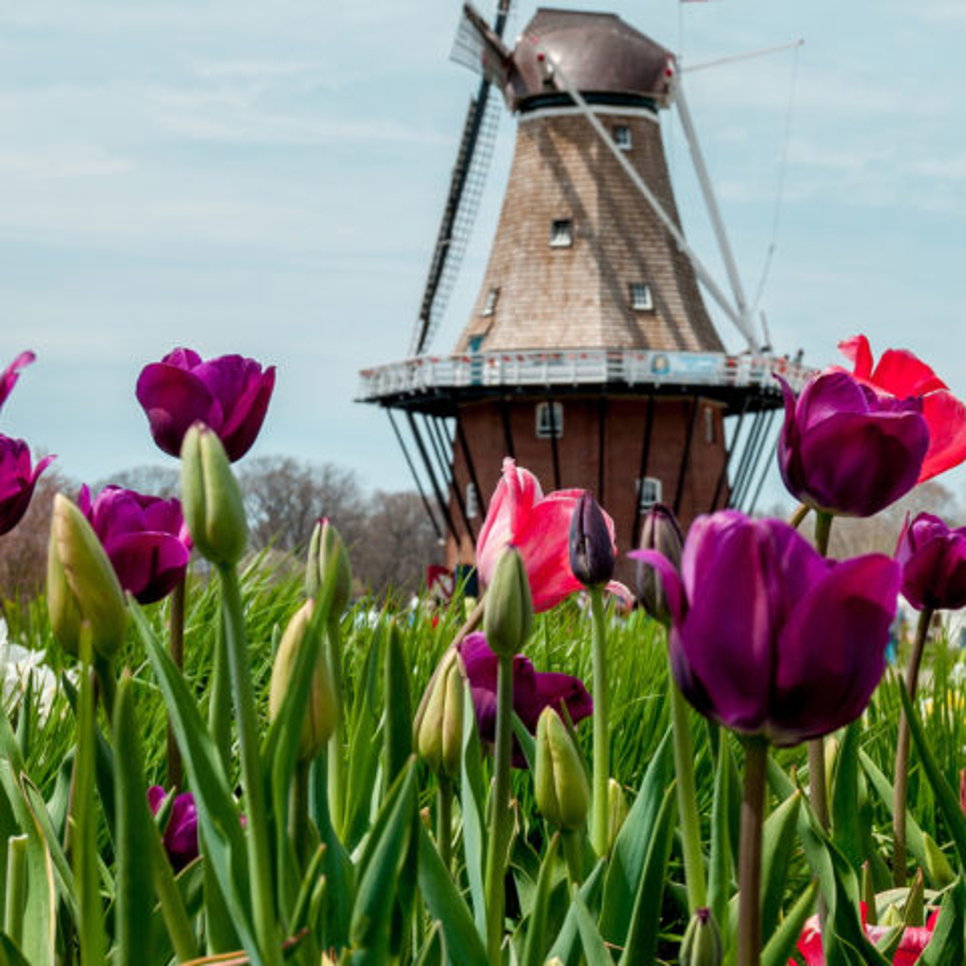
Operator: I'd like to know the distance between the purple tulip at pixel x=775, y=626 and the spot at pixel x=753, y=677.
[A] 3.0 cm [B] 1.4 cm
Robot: B
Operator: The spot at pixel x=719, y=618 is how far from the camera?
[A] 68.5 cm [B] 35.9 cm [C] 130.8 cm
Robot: A
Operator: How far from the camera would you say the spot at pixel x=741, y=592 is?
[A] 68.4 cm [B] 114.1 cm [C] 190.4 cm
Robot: A
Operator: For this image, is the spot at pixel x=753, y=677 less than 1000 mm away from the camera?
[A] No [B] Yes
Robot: B
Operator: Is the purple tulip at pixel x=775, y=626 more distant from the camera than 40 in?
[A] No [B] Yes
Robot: A
